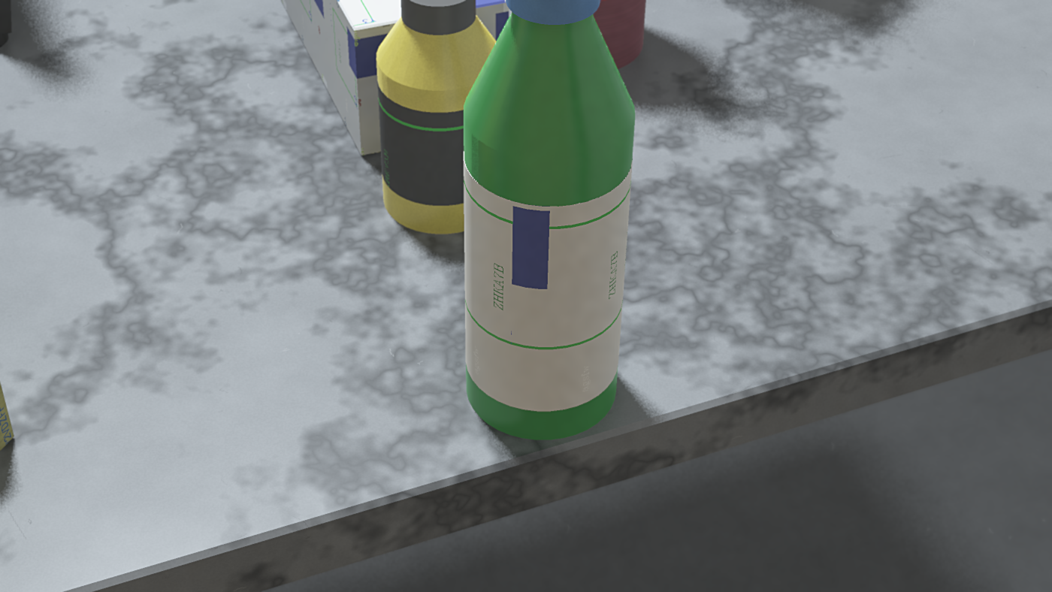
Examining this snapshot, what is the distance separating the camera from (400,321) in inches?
26.68

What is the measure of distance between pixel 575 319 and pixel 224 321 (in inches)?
6.30

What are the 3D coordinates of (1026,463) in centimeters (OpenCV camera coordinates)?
(53.0, 17.8, 180.4)

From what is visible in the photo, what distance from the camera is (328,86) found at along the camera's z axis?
79.4 cm

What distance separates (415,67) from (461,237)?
81 millimetres

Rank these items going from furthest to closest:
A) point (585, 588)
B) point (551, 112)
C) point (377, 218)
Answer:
point (585, 588) > point (377, 218) > point (551, 112)

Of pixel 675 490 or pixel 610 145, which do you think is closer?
pixel 610 145

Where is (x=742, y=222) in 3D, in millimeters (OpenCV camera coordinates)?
(92, -31, 729)

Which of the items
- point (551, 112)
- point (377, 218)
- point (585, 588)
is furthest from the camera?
point (585, 588)

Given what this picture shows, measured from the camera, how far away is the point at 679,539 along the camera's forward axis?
1.716 metres

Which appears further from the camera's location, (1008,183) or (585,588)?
(585,588)

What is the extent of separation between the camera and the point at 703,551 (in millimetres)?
1705

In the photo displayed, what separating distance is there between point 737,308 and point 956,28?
0.823ft

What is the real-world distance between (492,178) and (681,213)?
0.191 m

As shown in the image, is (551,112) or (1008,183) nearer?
(551,112)

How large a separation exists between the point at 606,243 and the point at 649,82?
0.248m

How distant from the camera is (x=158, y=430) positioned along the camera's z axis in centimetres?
63.0

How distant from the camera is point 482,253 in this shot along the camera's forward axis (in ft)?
1.915

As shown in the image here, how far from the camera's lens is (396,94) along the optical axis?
0.681 metres

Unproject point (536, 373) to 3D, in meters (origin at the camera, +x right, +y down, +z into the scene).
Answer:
(0.004, 0.028, 0.607)

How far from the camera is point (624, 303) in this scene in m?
0.688

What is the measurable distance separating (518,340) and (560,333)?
16 mm

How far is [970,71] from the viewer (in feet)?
2.694
